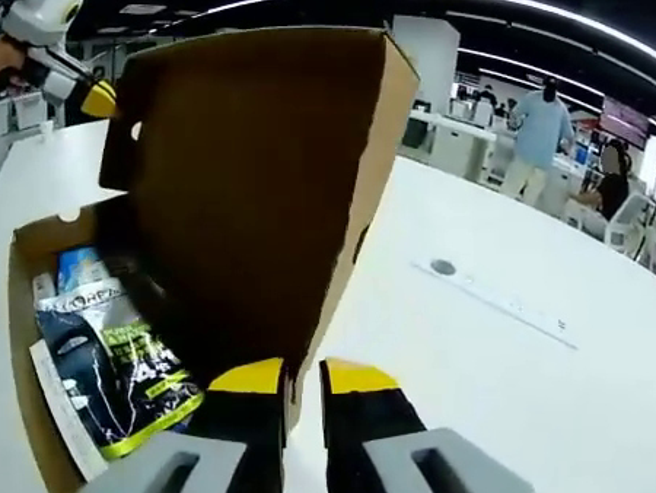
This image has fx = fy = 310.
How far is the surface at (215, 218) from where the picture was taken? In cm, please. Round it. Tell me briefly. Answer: Maybe 20 cm.
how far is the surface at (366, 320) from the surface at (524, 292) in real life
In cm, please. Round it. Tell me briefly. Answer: Looks like 27 cm.
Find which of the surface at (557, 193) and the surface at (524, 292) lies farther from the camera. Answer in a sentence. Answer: The farther one is the surface at (557, 193).
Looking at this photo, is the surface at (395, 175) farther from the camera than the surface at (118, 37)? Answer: nope
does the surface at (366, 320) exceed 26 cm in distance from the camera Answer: yep
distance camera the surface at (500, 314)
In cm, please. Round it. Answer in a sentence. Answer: Its depth is about 35 cm.
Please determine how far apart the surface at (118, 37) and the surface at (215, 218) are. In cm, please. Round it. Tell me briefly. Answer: About 710 cm.
